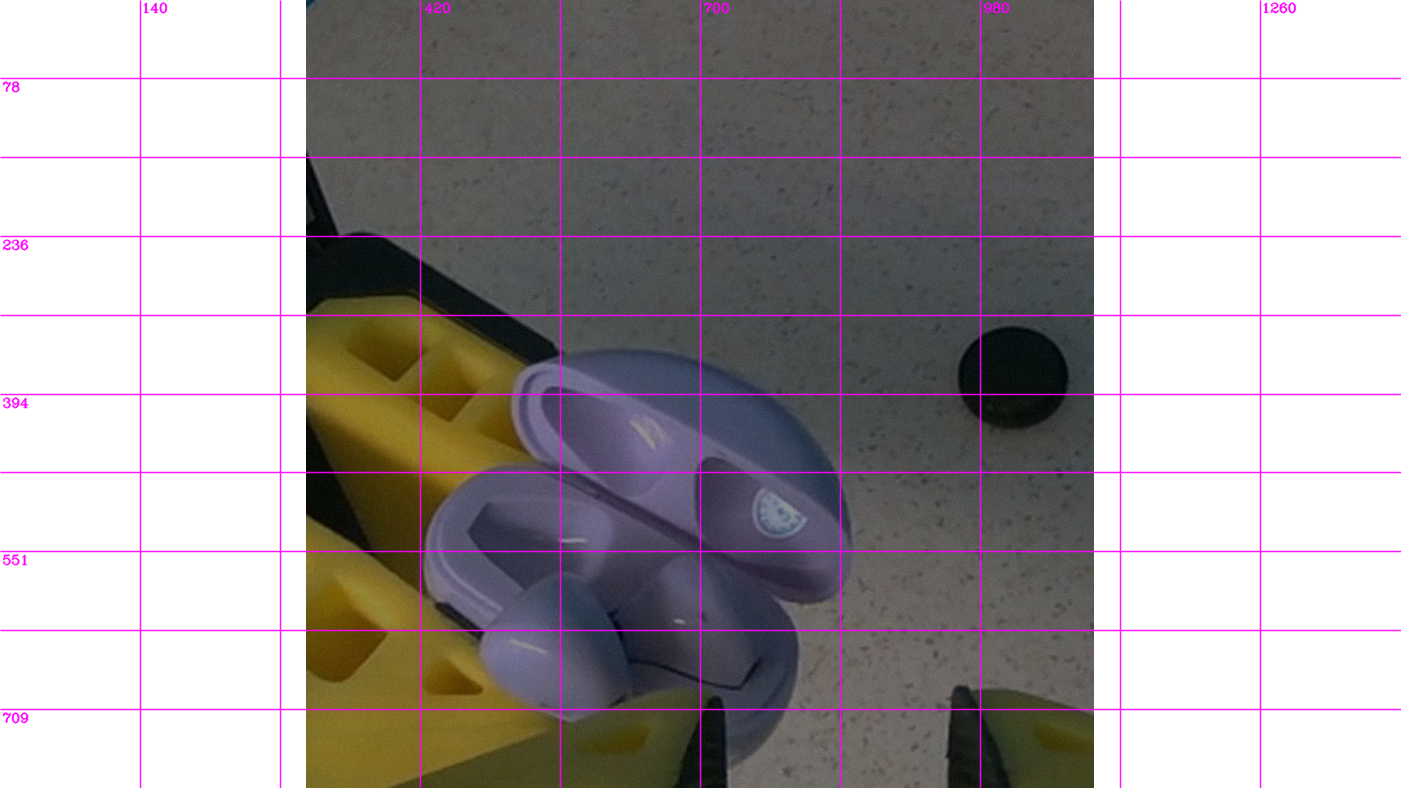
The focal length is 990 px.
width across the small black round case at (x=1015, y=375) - 4.8 centimeters.
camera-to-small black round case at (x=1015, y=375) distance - 43.9 centimeters.
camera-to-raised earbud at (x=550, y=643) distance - 10.2 centimeters.
